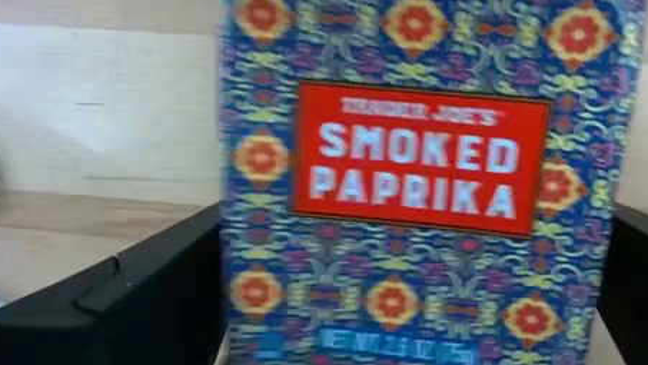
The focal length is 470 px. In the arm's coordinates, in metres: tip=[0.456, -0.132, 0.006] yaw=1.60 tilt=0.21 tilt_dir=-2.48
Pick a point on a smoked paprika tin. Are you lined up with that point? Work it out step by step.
Smoked paprika tin: at (432, 158)
Going straight down, the gripper lands at: (421, 221)
Offset right in the image ~ 0.003 m
Offset up in the image ~ 0.023 m
Image right, in the arm's axes = (cos(yaw), sin(yaw)) = (cos(1.60), sin(1.60)) = (-0.029, 1.000)
Image up, in the arm's axes = (-sin(yaw), cos(yaw)) = (-1.000, -0.029)
Move = offset right * image right + offset up * image up = 0.003 * (-0.029, 1.000) + 0.023 * (-1.000, -0.029) = (-0.023, 0.002) m
Goal = tip + move = (0.456, -0.132) + (-0.023, 0.002) = (0.433, -0.130) m
Distance to move = sqrt((-0.023)**2 + 0.002**2) = 0.023 m
Lined up (within 0.02 m)? 0.023 >= 0.02, so no
